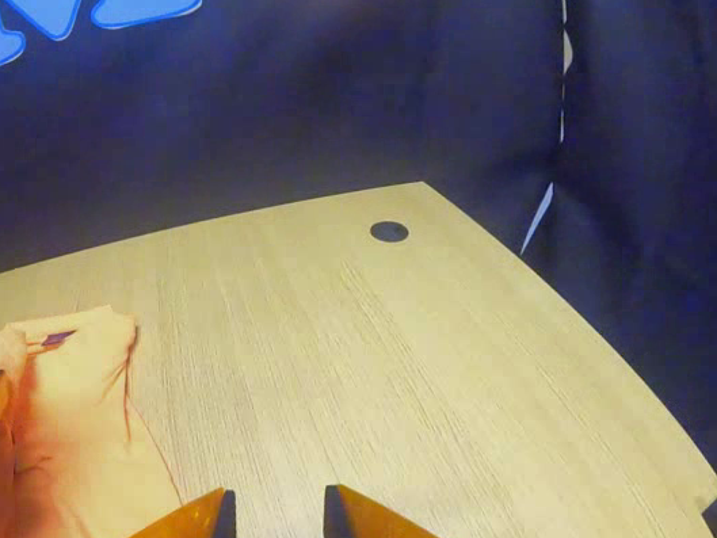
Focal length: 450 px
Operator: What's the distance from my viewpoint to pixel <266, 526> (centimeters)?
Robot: 23.5 centimeters, roughly.
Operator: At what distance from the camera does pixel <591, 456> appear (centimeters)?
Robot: 28.8 centimeters or so.
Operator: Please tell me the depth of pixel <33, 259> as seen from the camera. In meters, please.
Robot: It's about 0.566 meters away.
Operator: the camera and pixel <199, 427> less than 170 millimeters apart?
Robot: No.
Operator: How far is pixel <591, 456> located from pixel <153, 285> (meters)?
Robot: About 0.525 meters.
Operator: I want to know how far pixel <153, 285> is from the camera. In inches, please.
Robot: 19.9 inches from the camera.
